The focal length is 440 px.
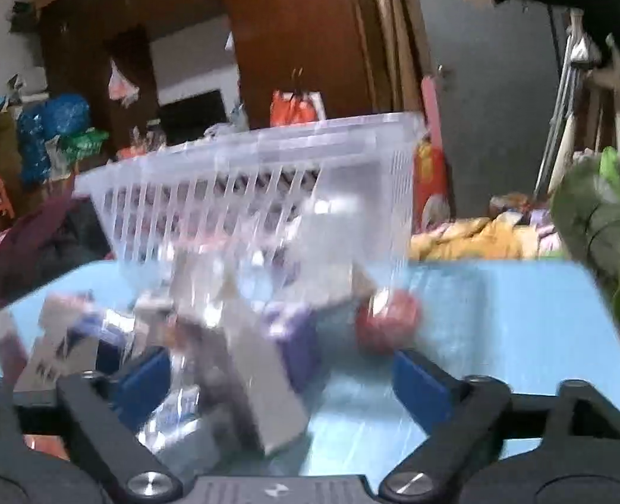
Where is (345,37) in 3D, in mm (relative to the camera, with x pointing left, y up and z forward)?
(-201, 1154, 2191)

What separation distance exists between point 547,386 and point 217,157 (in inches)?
9.24

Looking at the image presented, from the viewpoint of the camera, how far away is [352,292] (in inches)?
9.99

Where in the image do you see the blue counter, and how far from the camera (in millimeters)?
(515,315), 275 millimeters

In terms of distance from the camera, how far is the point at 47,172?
286.3 cm

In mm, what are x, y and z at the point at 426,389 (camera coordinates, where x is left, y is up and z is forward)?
(-30, -35, 106)

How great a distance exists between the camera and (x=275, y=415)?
18.7cm

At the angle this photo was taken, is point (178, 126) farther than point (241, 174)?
Yes

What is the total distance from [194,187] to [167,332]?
0.411 ft

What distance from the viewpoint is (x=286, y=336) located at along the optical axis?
22.7 cm

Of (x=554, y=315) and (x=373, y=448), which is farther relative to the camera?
(x=554, y=315)

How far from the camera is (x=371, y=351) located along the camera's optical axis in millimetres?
256

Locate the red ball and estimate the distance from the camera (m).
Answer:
(387, 318), 0.245 m

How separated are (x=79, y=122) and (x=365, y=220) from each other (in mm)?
3262

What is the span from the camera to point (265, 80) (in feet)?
8.032

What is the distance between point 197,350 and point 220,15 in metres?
3.215

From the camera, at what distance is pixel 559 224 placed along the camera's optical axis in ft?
2.404

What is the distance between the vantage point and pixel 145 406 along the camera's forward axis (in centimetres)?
10.6
